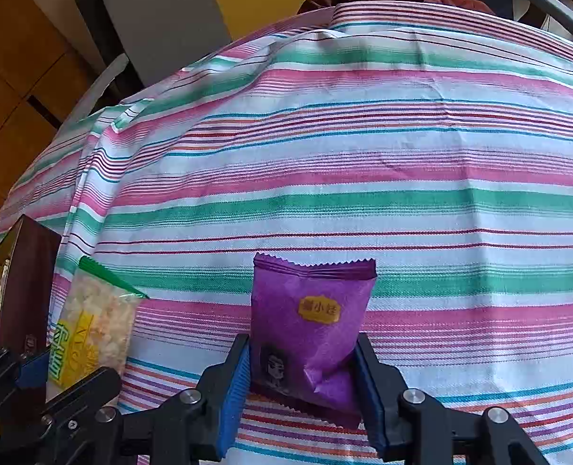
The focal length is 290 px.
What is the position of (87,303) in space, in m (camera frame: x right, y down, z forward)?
(-0.110, 0.035, 0.130)

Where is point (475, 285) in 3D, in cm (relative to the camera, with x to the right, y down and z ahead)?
(8.6, 2.2, 11.1)

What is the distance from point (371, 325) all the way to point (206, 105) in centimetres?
22.2

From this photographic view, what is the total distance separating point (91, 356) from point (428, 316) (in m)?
0.168

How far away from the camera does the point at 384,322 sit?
11.9cm

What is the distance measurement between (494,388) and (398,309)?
59 millimetres

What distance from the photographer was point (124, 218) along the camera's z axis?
0.207 metres

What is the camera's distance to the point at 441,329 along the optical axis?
10.9 cm

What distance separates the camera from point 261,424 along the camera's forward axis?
0.364ft

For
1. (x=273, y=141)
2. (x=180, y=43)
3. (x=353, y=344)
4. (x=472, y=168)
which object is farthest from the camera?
(x=180, y=43)

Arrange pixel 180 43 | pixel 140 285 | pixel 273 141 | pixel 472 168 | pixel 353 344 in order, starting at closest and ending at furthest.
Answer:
pixel 353 344, pixel 472 168, pixel 140 285, pixel 273 141, pixel 180 43

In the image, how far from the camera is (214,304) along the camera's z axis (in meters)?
0.148

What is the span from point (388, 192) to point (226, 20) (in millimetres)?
773

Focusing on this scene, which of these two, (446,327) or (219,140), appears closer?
(446,327)

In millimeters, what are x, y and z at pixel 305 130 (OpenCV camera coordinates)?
(12, -69, 188)

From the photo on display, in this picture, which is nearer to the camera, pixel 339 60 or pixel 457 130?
pixel 457 130

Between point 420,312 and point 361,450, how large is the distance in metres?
0.066

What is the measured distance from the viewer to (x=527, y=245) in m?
0.109

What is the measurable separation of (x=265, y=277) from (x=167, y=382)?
0.290ft

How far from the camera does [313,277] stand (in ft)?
0.334

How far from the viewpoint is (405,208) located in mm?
141

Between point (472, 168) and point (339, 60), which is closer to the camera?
point (472, 168)

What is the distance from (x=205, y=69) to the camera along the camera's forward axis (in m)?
0.248
